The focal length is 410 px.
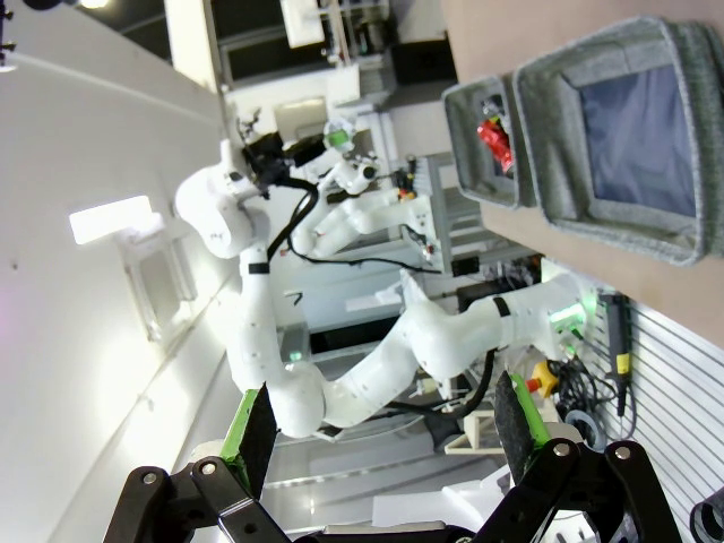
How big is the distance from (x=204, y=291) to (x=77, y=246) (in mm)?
1753

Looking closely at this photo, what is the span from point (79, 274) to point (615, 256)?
2.279 meters

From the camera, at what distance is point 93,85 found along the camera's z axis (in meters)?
2.095

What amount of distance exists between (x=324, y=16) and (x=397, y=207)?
3.424 meters

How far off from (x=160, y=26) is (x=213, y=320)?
4.273 m

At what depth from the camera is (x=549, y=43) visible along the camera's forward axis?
496 mm

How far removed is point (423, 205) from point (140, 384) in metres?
1.955

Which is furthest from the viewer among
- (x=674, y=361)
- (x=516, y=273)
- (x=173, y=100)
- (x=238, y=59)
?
(x=238, y=59)

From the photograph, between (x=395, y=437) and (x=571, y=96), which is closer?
(x=571, y=96)

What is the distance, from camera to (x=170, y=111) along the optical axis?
11.273 feet

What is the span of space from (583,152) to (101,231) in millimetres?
2471

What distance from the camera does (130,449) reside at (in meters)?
1.908

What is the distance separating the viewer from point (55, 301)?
1.605 m

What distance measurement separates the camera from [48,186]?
1636mm

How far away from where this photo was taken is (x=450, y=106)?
2.653ft

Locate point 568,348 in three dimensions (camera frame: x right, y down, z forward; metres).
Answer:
(0.465, 0.150, 0.842)

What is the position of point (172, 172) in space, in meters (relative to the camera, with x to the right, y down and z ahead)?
(-1.686, -0.979, 3.369)

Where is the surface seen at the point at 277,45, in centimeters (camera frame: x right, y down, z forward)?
(-122.1, -346.9, 533.4)

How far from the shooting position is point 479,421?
2425 millimetres

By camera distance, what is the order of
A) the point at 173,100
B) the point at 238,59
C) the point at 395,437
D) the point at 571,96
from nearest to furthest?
1. the point at 571,96
2. the point at 173,100
3. the point at 395,437
4. the point at 238,59

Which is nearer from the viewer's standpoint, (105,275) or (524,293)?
(524,293)

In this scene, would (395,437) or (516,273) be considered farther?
(395,437)

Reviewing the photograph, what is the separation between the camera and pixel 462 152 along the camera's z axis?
84.5 centimetres
